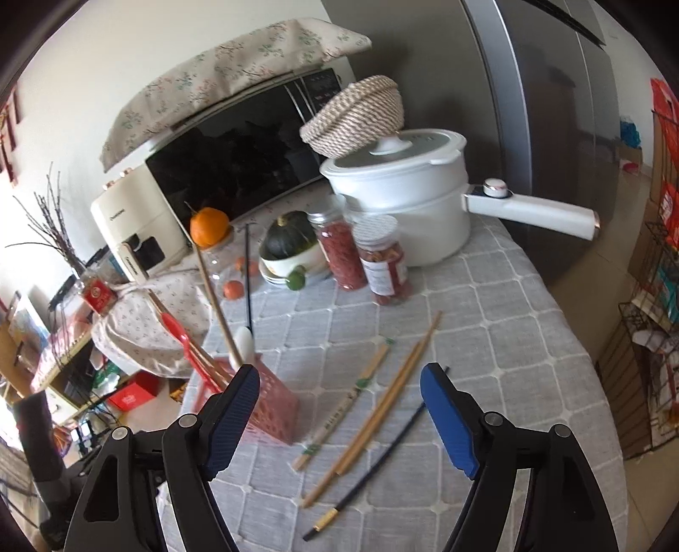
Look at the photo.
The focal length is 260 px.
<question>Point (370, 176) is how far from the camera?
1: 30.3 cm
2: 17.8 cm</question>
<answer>1</answer>
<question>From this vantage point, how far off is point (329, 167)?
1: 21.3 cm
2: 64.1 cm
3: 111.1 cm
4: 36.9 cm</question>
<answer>4</answer>
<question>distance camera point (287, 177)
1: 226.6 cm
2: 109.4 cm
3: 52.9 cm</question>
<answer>3</answer>
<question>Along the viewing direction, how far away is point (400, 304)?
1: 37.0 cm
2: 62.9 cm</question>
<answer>1</answer>
